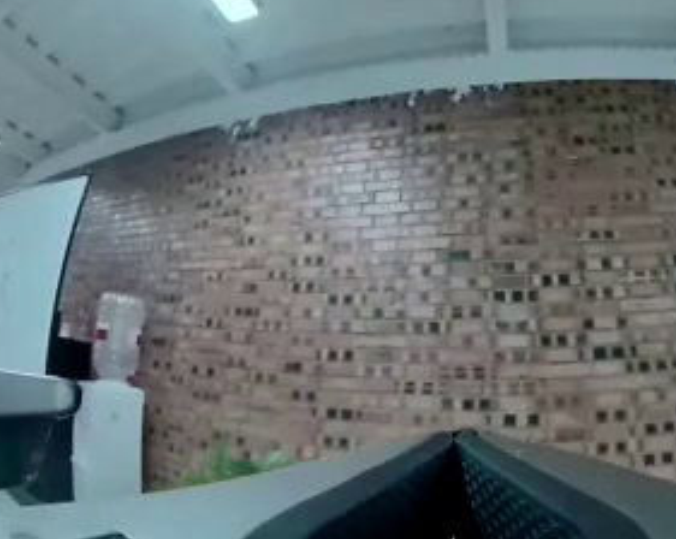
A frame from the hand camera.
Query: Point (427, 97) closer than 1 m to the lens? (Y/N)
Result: N
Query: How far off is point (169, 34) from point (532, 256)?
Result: ~3.13 m
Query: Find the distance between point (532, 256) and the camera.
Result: ~1.59 m
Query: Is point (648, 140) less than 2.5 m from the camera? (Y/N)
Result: Y
